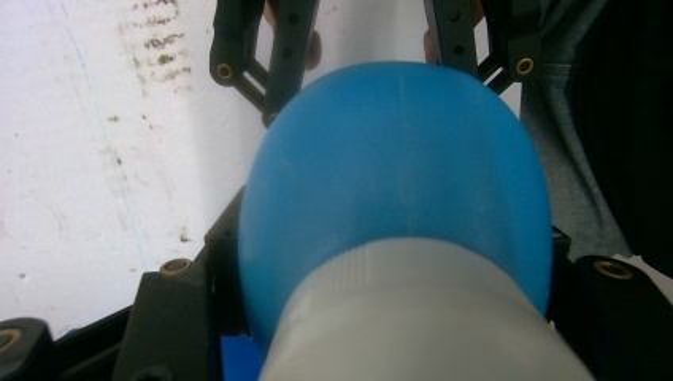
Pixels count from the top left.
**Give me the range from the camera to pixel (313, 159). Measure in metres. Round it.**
0.08

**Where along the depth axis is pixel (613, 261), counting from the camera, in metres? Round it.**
0.08

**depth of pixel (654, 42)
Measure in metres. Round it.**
0.26

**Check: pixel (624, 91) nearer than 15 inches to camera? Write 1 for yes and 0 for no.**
1

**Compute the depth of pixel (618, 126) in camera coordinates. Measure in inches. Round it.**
11

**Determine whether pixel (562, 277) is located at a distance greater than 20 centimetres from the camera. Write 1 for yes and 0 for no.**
0

